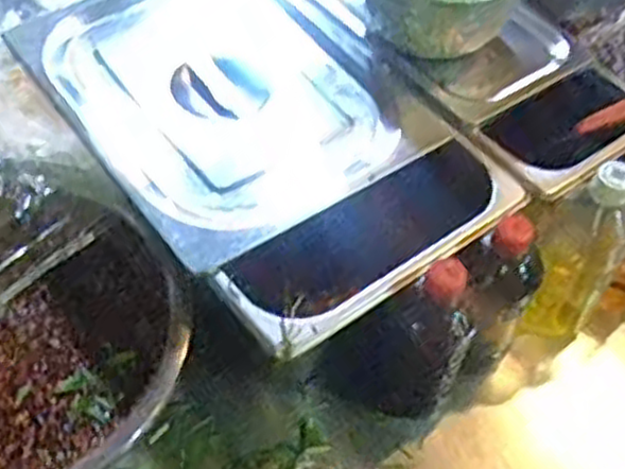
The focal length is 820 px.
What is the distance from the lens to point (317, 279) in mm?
689

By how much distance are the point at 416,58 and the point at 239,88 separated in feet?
0.521

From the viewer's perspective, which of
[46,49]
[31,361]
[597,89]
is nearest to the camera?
[31,361]

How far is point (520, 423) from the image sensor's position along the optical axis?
68.6 cm

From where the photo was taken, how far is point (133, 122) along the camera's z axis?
0.688m

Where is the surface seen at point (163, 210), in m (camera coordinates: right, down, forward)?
(-0.113, -0.017, 0.619)

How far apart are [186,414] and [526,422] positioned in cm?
28.7

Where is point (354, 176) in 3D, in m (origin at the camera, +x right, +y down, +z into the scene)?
(0.034, -0.045, 0.662)

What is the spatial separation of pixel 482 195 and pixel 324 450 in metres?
0.241

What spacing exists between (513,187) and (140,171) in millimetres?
299

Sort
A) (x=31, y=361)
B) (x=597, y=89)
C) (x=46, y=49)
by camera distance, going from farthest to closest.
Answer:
(x=597, y=89)
(x=46, y=49)
(x=31, y=361)

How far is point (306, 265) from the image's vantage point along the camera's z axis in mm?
686

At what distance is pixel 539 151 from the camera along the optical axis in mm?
902

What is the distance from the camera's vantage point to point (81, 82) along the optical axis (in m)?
0.704

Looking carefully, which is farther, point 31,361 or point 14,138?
point 14,138

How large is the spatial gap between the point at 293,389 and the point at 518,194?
24.3cm

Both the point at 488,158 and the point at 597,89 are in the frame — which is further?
the point at 597,89

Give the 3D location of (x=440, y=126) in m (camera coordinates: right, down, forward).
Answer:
(0.109, -0.091, 0.709)

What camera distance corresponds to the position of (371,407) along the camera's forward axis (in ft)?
2.181

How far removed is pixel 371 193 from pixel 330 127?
8.2cm

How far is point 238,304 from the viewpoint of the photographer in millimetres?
582

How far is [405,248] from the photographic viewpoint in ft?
2.161

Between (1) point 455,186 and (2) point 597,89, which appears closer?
(1) point 455,186
